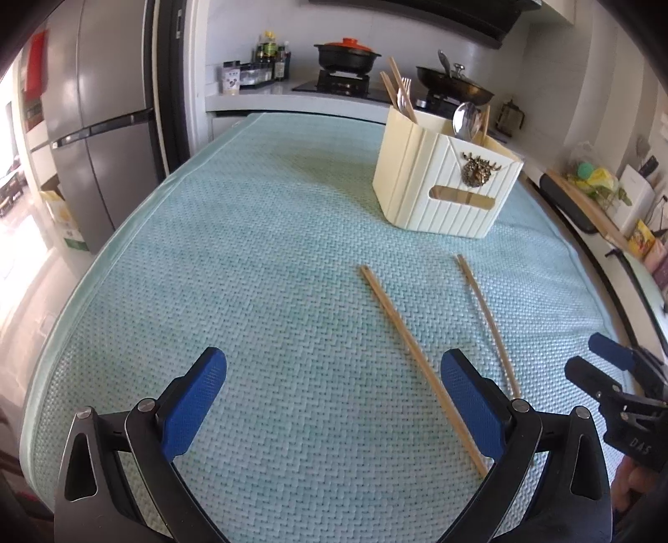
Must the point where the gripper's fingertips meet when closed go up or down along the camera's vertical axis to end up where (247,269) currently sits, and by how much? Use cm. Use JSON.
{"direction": "up", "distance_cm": 4.2}

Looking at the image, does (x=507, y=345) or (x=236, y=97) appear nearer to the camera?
(x=507, y=345)

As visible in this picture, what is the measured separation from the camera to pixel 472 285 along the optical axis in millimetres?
244

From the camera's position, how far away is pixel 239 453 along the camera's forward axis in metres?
0.12

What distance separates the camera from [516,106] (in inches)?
30.42

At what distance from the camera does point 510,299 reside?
0.24 meters

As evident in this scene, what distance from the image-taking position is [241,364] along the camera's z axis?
0.17 metres

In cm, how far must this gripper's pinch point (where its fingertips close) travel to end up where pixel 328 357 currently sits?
5.4

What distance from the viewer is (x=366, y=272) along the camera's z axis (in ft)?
0.77

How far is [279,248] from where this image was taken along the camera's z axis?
0.25 metres

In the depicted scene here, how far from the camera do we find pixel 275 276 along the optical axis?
0.22m

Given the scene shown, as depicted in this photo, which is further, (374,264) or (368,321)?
(374,264)

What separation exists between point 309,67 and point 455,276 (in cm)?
118.1

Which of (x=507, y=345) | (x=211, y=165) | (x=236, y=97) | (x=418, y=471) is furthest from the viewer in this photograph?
(x=236, y=97)

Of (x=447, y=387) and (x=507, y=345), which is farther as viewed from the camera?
(x=507, y=345)

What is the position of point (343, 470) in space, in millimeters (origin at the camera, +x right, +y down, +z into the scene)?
(7, 118, 125)

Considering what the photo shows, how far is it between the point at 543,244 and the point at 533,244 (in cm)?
3.9

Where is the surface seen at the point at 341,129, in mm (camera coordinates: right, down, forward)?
(23, -344, 535)

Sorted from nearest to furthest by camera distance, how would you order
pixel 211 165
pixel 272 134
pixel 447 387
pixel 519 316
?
pixel 447 387 < pixel 519 316 < pixel 211 165 < pixel 272 134

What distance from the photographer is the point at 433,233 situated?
0.971ft

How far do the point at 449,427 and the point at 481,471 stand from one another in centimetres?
4.7

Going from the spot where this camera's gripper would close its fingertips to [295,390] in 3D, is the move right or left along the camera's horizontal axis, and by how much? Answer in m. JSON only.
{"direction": "left", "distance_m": 0.024}

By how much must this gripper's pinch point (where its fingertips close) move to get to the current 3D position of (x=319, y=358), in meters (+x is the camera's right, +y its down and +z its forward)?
(-0.009, 0.023, 0.047)

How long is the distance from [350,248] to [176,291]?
0.564 feet

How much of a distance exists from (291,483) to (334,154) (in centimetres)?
46.0

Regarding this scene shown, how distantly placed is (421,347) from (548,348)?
0.17 m

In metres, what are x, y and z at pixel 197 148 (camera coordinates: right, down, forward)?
(-0.408, -0.390, 0.637)
